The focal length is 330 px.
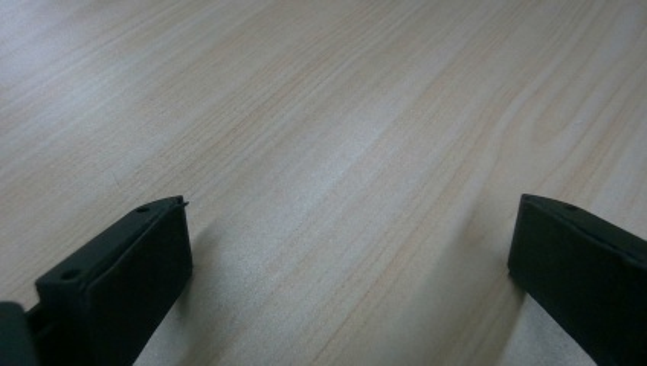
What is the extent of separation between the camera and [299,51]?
0.454 ft

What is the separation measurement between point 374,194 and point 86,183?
9.5cm

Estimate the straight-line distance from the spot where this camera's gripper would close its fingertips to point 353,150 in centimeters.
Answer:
1.8

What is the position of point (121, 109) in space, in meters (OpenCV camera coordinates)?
(-0.075, -0.028, 0.123)

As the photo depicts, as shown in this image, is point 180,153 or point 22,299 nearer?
point 22,299

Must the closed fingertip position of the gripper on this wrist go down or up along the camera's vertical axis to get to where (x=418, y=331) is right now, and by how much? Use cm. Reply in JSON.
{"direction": "down", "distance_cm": 3.3}

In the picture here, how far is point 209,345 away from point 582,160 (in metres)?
0.133

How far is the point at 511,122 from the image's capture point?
4.79 inches

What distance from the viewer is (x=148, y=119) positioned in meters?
0.121

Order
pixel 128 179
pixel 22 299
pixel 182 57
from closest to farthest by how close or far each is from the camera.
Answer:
pixel 22 299
pixel 128 179
pixel 182 57

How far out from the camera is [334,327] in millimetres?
88

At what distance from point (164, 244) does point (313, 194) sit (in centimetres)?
5.0

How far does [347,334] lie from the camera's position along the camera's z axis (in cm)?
8.7

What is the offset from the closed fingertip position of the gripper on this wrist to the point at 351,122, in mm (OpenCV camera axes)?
(0, -28, 8)

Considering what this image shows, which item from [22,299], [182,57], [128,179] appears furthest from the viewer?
[182,57]

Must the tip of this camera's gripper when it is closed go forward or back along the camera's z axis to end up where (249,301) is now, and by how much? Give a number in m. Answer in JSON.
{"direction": "back", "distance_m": 0.022}

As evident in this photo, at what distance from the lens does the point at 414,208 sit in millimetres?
105

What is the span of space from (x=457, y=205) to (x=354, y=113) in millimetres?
48

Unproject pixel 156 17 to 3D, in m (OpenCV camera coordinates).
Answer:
(-0.075, -0.075, 0.148)

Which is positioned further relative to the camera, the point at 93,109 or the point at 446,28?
the point at 446,28

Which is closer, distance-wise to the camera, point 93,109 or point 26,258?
point 26,258

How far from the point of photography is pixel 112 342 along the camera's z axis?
0.054 meters

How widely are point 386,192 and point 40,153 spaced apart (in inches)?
4.70

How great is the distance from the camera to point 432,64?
0.445ft

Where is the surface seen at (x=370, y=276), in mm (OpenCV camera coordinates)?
(14, 27, 94)

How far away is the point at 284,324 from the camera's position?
3.46 inches
